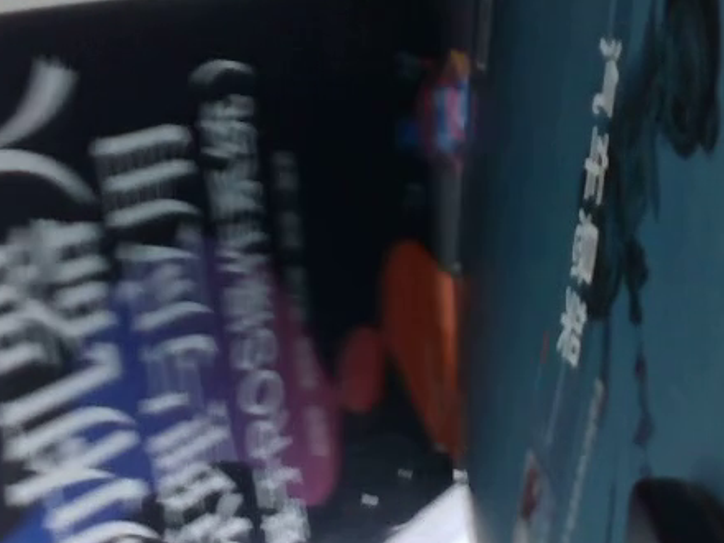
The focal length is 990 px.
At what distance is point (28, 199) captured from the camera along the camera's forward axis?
200 millimetres

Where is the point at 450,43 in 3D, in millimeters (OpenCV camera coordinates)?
(27, -69, 303)

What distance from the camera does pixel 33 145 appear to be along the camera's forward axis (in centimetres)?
19.9

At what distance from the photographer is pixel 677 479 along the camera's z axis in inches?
4.30

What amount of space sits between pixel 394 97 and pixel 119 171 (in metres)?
0.098

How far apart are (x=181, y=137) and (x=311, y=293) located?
0.199ft

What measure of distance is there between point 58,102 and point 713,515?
0.153 meters

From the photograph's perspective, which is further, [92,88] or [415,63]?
[415,63]

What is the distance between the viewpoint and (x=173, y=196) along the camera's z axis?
0.227m

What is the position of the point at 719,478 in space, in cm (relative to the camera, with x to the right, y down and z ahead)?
(3.7, 2.1, 10.2)

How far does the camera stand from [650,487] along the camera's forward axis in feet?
0.352

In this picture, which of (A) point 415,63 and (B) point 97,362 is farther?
(A) point 415,63

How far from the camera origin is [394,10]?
0.925 ft

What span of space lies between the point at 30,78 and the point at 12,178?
2.0 cm

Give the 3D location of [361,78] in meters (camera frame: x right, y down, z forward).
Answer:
(0.000, -0.053, 0.274)

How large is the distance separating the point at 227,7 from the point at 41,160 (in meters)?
0.061

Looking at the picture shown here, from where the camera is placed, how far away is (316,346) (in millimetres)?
272

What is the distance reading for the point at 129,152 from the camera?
217 mm

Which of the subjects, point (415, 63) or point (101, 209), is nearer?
point (101, 209)

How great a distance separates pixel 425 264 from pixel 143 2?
12.5 centimetres

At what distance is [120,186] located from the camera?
216 millimetres
